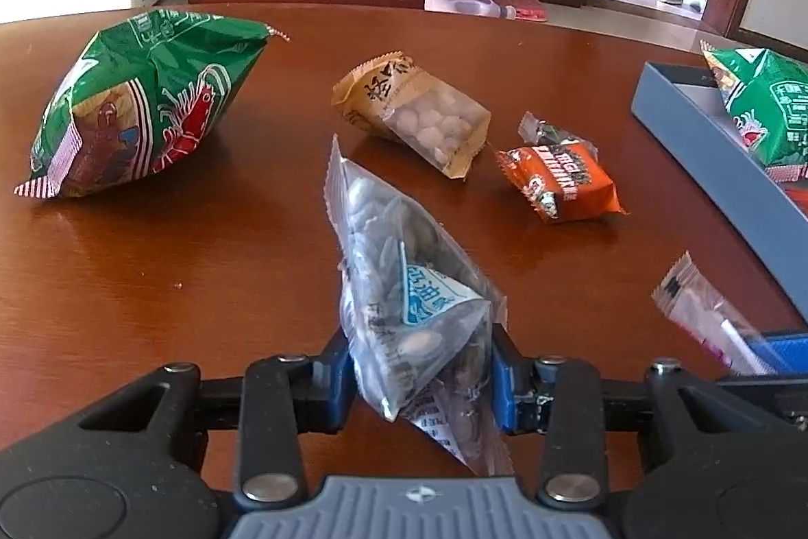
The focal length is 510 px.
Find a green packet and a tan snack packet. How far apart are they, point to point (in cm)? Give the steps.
Green packet: pixel (151, 84), depth ≈ 18.3 cm
Tan snack packet: pixel (391, 99), depth ≈ 25.1 cm
Offset in the image plane ≈ 9.5 cm
Depth offset = 25.1 − 18.3 = 6.8 cm
Straight-line distance = √(offset in the image plane² + depth offset²) = √(9.5² + 6.8²) = 11.7 cm
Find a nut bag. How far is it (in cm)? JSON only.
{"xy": [422, 310], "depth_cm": 11.5}
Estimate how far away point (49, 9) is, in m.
1.384
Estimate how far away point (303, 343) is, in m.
0.176
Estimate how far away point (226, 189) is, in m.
0.235
